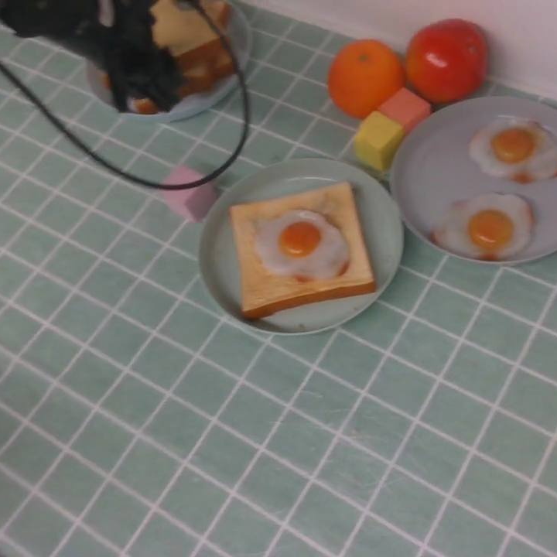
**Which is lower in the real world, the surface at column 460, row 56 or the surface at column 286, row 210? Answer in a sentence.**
The surface at column 286, row 210 is lower.

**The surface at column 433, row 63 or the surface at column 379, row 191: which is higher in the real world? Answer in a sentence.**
The surface at column 433, row 63 is higher.

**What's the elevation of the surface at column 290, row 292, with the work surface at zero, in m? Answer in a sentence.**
It's 0.019m up.

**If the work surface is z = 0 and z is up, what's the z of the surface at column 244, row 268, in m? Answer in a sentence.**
It's 0.018m up.

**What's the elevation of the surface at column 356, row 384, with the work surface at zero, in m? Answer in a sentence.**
Its height is 0.000m.

